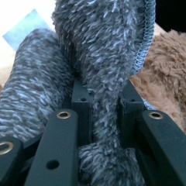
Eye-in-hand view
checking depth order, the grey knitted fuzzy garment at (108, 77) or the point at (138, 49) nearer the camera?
the grey knitted fuzzy garment at (108, 77)

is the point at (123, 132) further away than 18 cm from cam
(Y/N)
N

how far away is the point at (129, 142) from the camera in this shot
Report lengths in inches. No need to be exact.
3 in

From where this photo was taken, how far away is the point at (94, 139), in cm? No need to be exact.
9 cm

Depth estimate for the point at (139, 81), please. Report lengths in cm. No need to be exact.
15 cm

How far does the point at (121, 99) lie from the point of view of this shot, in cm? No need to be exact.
9 cm

